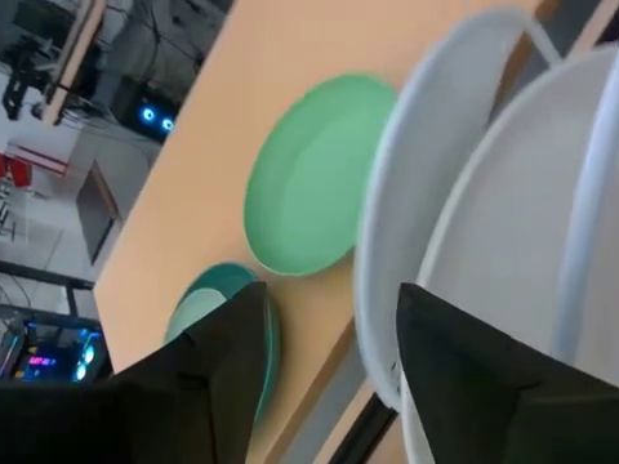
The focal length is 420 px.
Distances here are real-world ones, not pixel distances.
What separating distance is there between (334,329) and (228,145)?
0.429m

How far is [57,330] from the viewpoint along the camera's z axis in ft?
7.812

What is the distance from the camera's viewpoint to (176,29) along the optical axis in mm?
2759

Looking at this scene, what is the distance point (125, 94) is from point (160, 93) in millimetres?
197

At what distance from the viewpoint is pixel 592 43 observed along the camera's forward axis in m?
0.335

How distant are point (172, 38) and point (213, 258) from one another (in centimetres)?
260.1

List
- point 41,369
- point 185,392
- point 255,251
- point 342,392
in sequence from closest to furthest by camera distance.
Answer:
point 185,392 → point 342,392 → point 255,251 → point 41,369

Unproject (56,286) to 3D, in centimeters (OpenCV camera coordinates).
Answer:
(-181.5, 39.2, 287.3)

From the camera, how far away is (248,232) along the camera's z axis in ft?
1.777

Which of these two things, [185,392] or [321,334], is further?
[321,334]

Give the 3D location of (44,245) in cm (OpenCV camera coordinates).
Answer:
(-261.3, 13.3, 394.9)

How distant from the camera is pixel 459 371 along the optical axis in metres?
0.073

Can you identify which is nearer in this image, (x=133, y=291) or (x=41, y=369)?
(x=133, y=291)

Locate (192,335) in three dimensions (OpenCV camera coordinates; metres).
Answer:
(-0.021, 0.019, 0.075)

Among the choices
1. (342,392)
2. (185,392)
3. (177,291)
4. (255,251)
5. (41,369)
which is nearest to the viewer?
(185,392)

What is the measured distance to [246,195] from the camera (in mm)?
571

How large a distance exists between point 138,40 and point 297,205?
269.0cm

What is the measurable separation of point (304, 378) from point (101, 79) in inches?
109.70

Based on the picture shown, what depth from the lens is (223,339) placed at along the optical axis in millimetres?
74

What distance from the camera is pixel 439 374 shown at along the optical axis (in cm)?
8.1

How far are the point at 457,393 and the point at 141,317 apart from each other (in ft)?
2.657

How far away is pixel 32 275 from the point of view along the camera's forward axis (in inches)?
109.56
